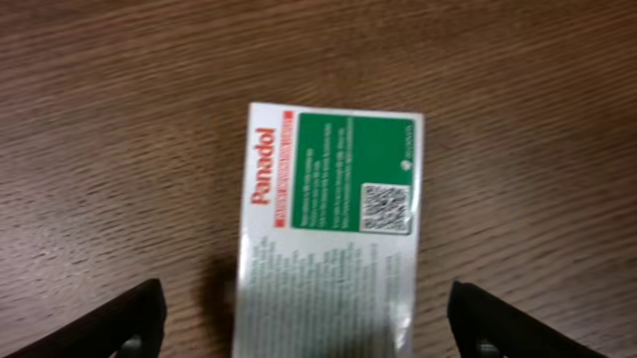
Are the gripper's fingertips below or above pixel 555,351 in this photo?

above

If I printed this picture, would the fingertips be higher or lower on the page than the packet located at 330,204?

lower

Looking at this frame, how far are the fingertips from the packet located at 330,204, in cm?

2.8 centimetres

